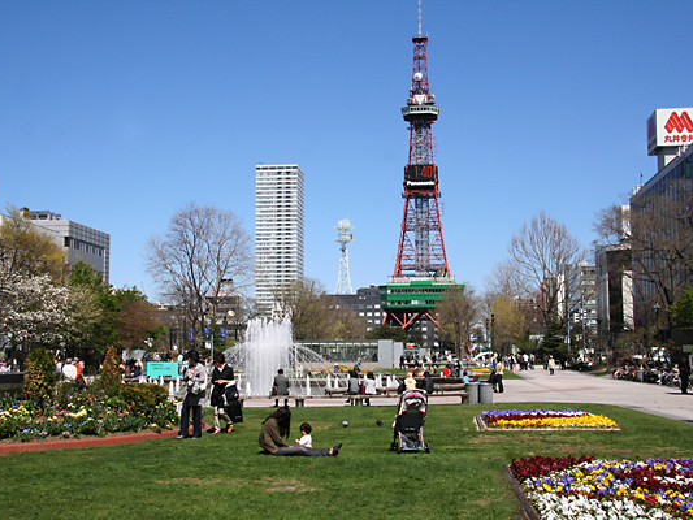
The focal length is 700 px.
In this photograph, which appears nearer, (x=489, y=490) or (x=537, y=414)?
(x=489, y=490)

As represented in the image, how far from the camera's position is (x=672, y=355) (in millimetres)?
48396

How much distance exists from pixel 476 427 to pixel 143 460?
7936 millimetres

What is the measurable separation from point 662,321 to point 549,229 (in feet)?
42.4

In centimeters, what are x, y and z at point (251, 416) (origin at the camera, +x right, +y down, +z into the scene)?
(-262, 433, 1942)

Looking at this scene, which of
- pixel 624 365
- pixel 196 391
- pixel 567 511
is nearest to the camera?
pixel 567 511

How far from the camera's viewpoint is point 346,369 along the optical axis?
49412mm

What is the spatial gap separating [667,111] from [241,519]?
252 ft

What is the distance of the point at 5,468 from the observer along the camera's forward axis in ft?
34.6

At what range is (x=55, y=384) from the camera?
15714 mm

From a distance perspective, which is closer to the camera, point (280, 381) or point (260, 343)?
point (280, 381)

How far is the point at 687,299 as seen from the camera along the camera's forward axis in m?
36.4

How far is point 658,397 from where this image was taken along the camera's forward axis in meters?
27.4

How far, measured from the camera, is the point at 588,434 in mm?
14585

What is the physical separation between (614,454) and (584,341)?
55447mm

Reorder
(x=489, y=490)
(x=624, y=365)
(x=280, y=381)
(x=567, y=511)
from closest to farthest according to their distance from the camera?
(x=567, y=511), (x=489, y=490), (x=280, y=381), (x=624, y=365)

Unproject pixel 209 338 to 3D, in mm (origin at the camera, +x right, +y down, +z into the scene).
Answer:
(-10429, 6014, 53703)

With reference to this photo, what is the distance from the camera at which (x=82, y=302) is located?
48.6 m

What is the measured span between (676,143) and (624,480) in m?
74.8

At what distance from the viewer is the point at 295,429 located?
1599 centimetres

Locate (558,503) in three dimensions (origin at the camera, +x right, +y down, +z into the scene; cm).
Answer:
(233, 268, 767)

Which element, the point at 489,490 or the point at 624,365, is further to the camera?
the point at 624,365

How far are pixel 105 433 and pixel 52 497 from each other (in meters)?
5.07
